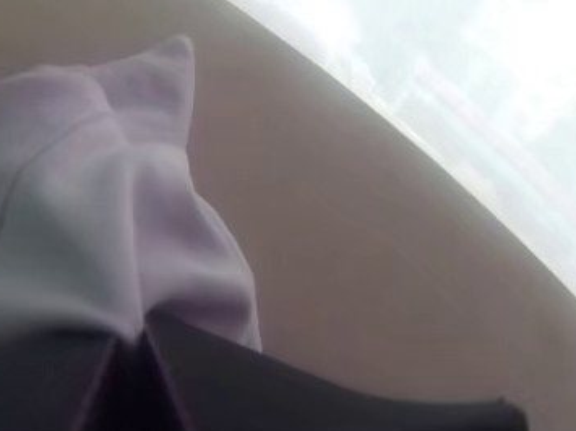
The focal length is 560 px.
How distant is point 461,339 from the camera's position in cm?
26.9

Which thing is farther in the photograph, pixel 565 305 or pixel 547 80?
pixel 547 80

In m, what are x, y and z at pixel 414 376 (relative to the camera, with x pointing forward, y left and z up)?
(0.249, -0.062, -0.074)

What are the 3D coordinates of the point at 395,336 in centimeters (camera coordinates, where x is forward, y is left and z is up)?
(25.7, -5.2, -5.6)

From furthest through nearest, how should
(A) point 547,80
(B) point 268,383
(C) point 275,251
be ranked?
(A) point 547,80 → (C) point 275,251 → (B) point 268,383

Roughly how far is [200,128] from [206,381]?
8.91 inches

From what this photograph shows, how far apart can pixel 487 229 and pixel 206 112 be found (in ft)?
0.572

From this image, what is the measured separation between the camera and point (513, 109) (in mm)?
461

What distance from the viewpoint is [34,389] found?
0.055 m

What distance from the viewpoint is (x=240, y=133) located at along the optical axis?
0.933ft

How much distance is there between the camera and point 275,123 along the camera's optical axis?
0.973 ft

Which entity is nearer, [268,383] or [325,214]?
[268,383]

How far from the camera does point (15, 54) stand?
0.262 m

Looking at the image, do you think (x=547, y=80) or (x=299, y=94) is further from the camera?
(x=547, y=80)

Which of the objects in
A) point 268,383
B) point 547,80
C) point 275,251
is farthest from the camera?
point 547,80

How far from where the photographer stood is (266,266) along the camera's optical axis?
0.824ft

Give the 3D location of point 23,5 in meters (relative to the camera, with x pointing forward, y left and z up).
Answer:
(0.281, 0.149, 0.124)

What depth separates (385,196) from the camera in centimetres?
29.8

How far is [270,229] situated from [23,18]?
0.183 metres

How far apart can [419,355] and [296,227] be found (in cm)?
8.6

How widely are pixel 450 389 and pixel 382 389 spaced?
0.126 feet

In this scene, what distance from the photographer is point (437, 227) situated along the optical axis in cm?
30.0

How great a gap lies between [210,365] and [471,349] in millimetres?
233
